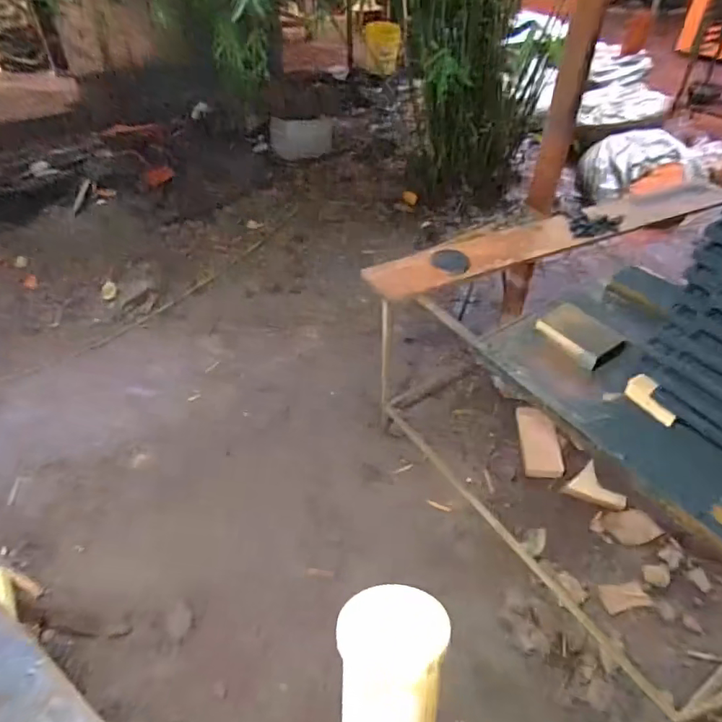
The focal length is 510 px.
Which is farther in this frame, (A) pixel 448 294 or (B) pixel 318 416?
(A) pixel 448 294

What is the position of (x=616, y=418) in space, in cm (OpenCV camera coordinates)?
(54.1, 12.1, 107.0)

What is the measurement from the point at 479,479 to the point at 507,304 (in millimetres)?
671

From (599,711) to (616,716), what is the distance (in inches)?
1.66

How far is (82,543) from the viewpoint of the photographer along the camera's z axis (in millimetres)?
1814

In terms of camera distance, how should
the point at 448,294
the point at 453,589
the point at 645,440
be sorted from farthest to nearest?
the point at 448,294 → the point at 453,589 → the point at 645,440

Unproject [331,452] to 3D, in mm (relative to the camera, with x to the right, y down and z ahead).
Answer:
(-116, 362, 2005)

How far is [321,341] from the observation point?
234.1 cm

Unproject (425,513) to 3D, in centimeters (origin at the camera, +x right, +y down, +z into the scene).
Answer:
(22.2, 52.5, 173.7)

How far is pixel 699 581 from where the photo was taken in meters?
1.62

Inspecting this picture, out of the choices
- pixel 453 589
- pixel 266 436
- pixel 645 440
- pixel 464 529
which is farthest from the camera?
pixel 266 436

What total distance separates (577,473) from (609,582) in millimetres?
361

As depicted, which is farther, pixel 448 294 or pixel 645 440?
pixel 448 294

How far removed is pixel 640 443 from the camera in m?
1.04

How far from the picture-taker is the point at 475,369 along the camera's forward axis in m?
2.23

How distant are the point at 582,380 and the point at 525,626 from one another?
0.81 metres

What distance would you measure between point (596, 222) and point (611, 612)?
1.18m

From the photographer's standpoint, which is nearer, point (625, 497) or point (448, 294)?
point (625, 497)

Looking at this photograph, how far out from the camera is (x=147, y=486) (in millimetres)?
2025

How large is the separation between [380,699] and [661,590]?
4.882 feet

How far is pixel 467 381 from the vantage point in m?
2.19

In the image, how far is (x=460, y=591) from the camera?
1.54 m

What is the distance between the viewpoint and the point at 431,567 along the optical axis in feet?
5.24
